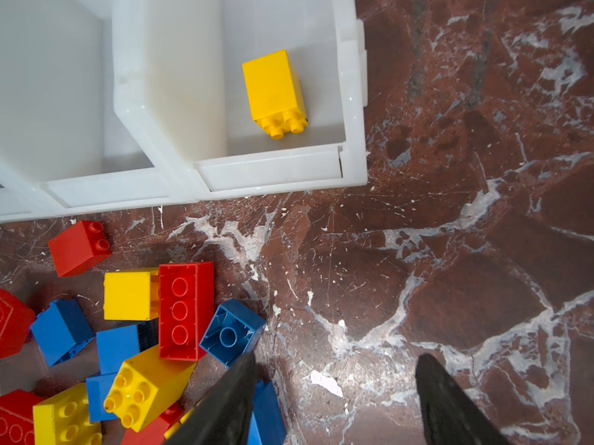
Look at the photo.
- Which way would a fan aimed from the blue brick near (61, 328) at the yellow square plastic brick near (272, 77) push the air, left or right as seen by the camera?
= right
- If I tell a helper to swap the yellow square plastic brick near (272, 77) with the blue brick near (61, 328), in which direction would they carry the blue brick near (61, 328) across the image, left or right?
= right
